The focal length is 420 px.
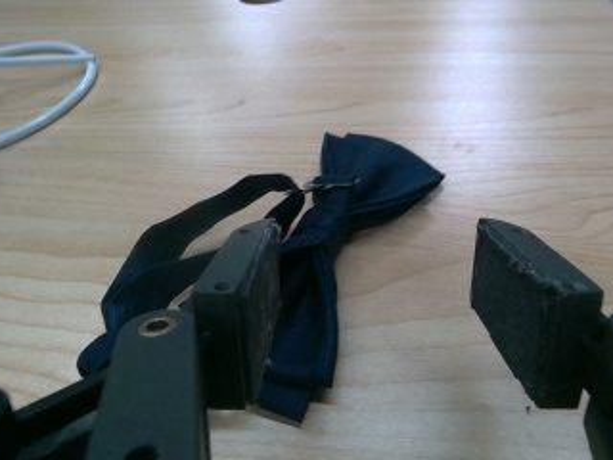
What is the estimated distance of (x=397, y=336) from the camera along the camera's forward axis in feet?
0.43

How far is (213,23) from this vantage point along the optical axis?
0.32 metres

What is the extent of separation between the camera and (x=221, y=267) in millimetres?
80

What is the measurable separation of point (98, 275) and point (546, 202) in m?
0.18

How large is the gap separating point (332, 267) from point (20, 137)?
0.20 metres

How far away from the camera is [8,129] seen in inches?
10.02

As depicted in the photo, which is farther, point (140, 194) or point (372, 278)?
point (140, 194)

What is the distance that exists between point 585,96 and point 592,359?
0.19 meters

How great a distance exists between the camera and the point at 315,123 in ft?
0.71

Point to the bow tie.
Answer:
(332, 221)

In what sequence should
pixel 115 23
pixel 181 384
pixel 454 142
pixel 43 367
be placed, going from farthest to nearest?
pixel 115 23 → pixel 454 142 → pixel 43 367 → pixel 181 384

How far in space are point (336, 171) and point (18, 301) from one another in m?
0.13

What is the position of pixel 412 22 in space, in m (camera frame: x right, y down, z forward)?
(0.072, -0.141, 0.275)

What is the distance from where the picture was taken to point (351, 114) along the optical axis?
216 mm

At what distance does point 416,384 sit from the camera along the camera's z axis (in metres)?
0.12

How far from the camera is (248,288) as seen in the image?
0.07m

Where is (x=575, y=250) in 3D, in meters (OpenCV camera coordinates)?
(0.097, 0.007, 0.142)

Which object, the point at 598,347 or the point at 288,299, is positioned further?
the point at 288,299
